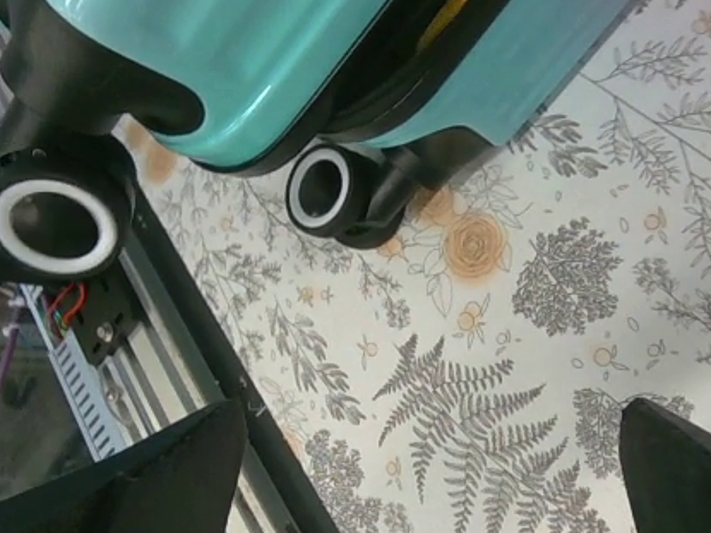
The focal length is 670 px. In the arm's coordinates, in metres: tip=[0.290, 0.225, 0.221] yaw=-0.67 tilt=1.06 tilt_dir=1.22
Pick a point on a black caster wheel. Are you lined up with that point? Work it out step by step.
Black caster wheel: pixel (333, 180)
Where the gripper would land if lowered vertically: (643, 407)
Offset right in the picture ≈ -0.156 m
Offset up in the picture ≈ 0.128 m
Picture right, in the arm's axes = (cos(yaw), sin(yaw)) = (cos(-0.67), sin(-0.67)) = (0.784, -0.621)
Picture up, in the arm's axes = (-sin(yaw), cos(yaw)) = (0.621, 0.784)
Move = offset right * picture right + offset up * picture up = -0.156 * (0.784, -0.621) + 0.128 * (0.621, 0.784) = (-0.043, 0.197) m
Goal = tip + move = (0.290, 0.225) + (-0.043, 0.197) = (0.247, 0.422) m
Distance to move = sqrt((-0.043)^2 + 0.197^2) = 0.202 m
Lined up (within 0.02 m)? 0.202 >= 0.02, so no
